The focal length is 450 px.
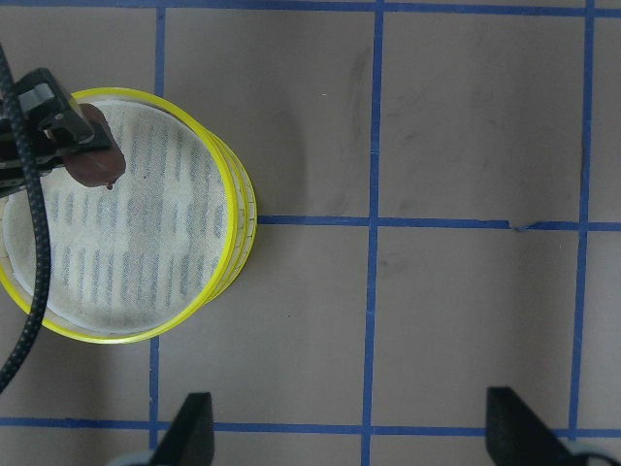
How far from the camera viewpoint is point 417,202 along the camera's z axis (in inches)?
19.86

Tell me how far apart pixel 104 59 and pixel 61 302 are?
269mm

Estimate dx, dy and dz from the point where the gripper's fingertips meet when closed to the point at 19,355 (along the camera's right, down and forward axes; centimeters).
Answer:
(-19.2, 1.7, 11.4)

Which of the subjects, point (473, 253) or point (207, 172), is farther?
point (473, 253)

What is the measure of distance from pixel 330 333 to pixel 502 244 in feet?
0.718

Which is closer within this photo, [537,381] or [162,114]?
[162,114]

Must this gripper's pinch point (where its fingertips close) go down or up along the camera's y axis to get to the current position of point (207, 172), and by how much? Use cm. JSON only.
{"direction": "up", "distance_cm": 11.4}

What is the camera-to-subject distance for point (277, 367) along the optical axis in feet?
1.678

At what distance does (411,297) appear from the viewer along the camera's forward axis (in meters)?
0.509

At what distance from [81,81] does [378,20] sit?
33.7cm

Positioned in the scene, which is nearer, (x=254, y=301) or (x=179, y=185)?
(x=179, y=185)

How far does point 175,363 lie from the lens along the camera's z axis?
0.511m

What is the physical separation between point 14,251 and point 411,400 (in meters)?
0.436

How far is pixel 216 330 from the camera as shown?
510mm

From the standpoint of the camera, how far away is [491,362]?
0.512 m

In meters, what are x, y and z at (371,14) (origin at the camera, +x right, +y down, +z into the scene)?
(0.061, -0.239, 0.496)

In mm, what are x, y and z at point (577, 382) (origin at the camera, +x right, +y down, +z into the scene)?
(300, 176, 513)

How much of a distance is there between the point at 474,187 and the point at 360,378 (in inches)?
9.90

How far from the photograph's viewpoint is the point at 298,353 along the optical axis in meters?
0.511

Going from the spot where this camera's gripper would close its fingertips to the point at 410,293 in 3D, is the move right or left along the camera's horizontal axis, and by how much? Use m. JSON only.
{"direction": "right", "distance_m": 0.096}

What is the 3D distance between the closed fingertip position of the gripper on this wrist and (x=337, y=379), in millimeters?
369

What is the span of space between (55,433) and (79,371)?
0.079m

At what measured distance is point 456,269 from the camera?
50.7 cm

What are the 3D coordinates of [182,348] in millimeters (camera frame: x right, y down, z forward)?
(-152, 134, 510)

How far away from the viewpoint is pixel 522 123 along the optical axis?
1.644ft
